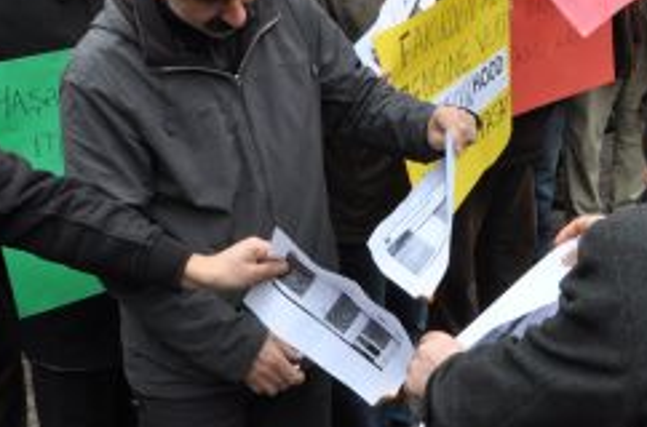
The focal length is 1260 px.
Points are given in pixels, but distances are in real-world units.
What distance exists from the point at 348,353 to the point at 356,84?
0.72 meters

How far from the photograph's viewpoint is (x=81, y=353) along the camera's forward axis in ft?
11.6

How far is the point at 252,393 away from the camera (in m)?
2.96

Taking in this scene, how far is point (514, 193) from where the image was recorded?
4825 mm

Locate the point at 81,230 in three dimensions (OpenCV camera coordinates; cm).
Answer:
(-49, 4, 270)

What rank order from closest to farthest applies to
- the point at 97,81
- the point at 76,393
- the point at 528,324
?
the point at 528,324
the point at 97,81
the point at 76,393

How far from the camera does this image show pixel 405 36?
354 centimetres

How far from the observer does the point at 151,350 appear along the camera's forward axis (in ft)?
9.48

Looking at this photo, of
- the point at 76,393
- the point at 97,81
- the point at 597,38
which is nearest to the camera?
the point at 97,81

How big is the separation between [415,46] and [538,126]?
1.37 meters

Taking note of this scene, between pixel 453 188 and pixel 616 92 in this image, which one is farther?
pixel 616 92

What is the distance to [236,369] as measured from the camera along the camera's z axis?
8.96 feet

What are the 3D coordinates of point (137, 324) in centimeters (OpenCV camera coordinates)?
(-41, 25, 292)

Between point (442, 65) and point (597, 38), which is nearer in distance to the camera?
point (442, 65)

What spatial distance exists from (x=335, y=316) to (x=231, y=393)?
30 cm

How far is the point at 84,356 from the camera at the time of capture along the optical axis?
139 inches

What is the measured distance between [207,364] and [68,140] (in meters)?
0.56

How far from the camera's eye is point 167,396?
2.87 metres

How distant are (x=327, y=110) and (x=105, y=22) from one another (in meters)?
0.62

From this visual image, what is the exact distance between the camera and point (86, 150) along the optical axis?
2.75m

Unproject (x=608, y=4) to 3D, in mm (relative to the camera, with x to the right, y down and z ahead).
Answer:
(626, -464, 2727)

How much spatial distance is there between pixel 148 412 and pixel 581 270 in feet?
4.63

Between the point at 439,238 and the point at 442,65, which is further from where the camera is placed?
the point at 442,65
